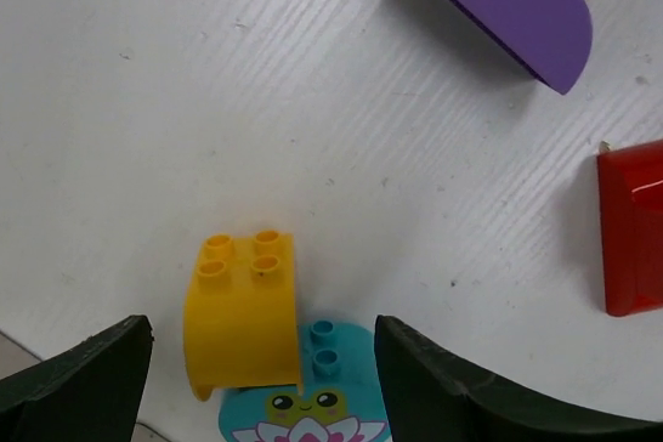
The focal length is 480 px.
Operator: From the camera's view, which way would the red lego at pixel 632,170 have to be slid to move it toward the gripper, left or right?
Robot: left
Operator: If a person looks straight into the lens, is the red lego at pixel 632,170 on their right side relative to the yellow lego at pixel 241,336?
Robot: no
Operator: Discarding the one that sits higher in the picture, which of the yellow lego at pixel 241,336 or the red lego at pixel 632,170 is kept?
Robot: the yellow lego
